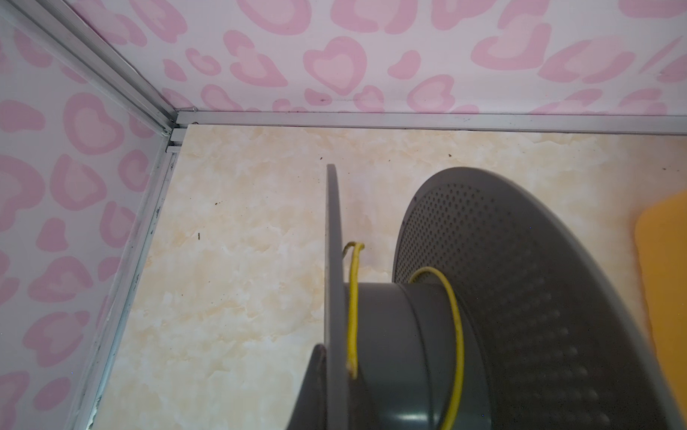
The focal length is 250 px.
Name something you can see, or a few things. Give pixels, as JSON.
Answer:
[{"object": "hub", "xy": [402, 341]}]

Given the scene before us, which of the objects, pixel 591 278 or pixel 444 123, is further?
pixel 444 123

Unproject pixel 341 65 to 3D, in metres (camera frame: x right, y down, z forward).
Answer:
(-0.003, -0.161, 0.290)

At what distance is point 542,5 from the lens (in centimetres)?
21.9

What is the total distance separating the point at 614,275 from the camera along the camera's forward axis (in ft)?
0.822

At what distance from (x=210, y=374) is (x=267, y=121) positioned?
0.303 m

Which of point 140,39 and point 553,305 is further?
point 140,39

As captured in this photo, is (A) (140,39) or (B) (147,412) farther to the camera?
(A) (140,39)

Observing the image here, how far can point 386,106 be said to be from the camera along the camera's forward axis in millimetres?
341

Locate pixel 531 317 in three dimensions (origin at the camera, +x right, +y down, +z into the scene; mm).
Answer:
(57, 29, 79)

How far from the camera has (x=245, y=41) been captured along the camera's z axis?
27.4 cm

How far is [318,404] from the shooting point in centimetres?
6.5

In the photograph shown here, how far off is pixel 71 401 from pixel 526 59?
2.167ft

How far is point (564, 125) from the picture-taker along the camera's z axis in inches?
12.01

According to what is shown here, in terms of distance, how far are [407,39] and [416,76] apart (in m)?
0.047

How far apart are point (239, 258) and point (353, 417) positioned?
270 millimetres

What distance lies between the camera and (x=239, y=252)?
0.301 m

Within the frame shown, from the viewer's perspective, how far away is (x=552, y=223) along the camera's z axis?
0.076 m
